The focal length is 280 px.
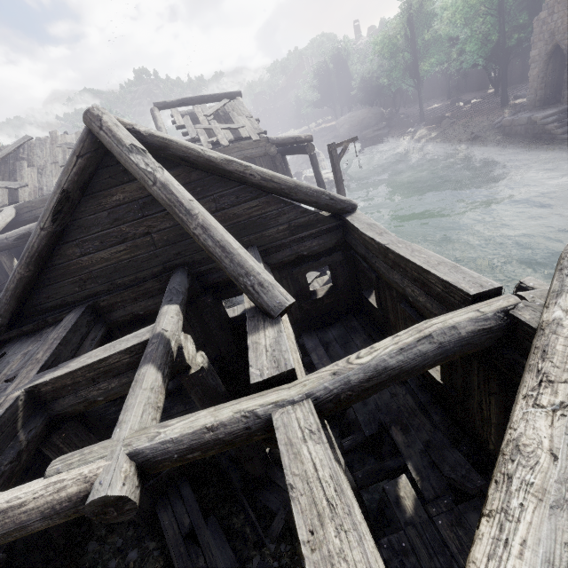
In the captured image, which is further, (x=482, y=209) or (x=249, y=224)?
(x=482, y=209)

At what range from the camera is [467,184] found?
2006 cm

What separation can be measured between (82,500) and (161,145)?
17.3ft

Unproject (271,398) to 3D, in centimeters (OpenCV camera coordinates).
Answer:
(-12, 109, 271)

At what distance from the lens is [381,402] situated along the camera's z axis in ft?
19.0

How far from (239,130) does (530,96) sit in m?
24.2

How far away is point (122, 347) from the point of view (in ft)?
14.0

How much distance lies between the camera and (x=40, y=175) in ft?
43.7

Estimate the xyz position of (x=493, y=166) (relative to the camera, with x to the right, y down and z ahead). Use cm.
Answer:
(1519, -851, 2055)

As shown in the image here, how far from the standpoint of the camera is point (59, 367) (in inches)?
172

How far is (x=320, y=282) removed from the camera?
1048cm

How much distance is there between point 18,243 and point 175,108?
1061cm

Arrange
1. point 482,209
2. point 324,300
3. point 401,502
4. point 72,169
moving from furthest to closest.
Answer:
point 482,209
point 324,300
point 72,169
point 401,502

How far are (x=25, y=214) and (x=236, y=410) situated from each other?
1450 cm

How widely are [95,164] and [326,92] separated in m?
55.3

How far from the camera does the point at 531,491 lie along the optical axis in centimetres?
137

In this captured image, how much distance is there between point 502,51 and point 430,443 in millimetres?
35194

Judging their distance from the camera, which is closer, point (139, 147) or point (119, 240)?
point (139, 147)

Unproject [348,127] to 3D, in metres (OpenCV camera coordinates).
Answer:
(9.75, -23.73, 43.03)

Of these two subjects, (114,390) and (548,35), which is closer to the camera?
(114,390)

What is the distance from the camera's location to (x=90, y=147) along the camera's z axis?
16.5 ft

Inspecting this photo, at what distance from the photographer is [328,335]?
7.98m

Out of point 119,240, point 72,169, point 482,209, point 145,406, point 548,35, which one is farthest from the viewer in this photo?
point 548,35
